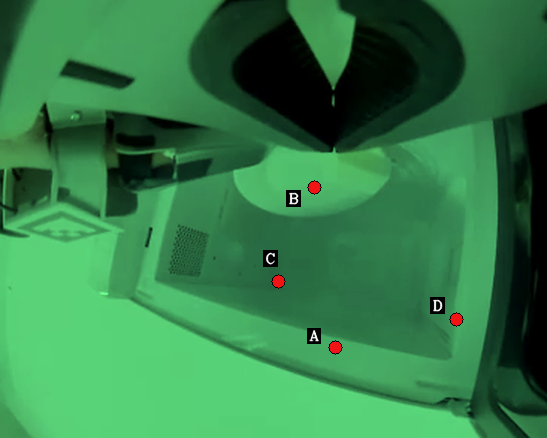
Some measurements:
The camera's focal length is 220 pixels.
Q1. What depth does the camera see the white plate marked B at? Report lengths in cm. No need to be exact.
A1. 18 cm

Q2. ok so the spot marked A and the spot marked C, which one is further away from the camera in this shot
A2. the spot marked C

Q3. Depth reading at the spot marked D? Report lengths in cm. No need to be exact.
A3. 10 cm

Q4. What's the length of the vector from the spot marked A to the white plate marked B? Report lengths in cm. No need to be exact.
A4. 12 cm

